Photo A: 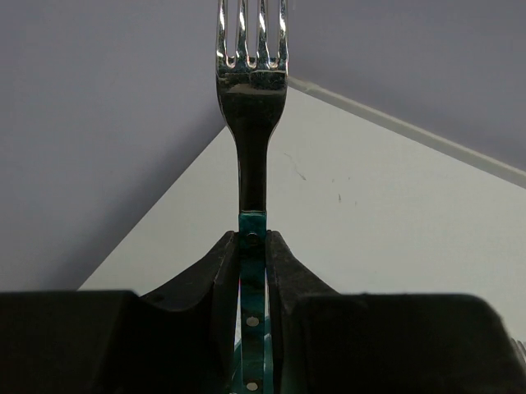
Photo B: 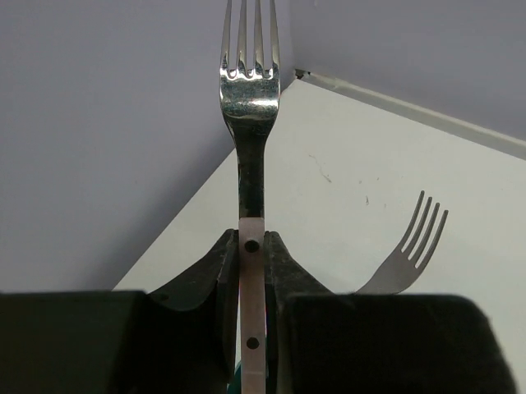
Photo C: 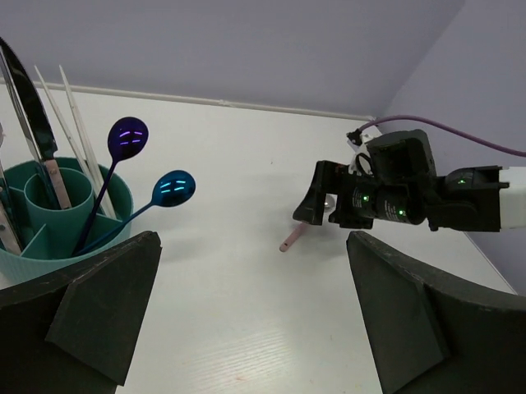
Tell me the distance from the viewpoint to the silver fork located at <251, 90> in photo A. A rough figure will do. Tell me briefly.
About 11 centimetres.
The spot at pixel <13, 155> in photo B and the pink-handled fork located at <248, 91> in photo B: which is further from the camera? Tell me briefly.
The spot at pixel <13, 155> in photo B is further.
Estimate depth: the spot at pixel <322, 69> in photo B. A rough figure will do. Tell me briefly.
Estimated at 47 centimetres.
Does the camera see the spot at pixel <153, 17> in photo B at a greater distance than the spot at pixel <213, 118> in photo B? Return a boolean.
false
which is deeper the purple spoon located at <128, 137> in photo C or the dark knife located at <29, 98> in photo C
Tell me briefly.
That's the purple spoon.
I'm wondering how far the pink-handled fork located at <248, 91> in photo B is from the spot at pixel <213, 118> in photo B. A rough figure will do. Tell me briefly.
It's about 27 centimetres.
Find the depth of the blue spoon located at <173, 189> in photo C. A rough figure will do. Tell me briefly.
It's about 38 centimetres away.
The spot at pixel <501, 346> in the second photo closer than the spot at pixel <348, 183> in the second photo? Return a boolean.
true
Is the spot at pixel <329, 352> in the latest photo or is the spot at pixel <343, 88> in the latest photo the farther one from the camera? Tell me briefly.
The spot at pixel <343, 88> in the latest photo is further.
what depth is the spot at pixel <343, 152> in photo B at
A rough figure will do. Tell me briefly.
Looks like 39 centimetres.
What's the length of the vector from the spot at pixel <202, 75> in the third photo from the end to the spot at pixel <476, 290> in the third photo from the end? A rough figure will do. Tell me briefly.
Just about 38 centimetres.
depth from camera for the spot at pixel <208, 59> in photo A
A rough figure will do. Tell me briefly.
Approximately 37 centimetres.
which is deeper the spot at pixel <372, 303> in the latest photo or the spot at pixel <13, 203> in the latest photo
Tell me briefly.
The spot at pixel <13, 203> in the latest photo lies farther out.
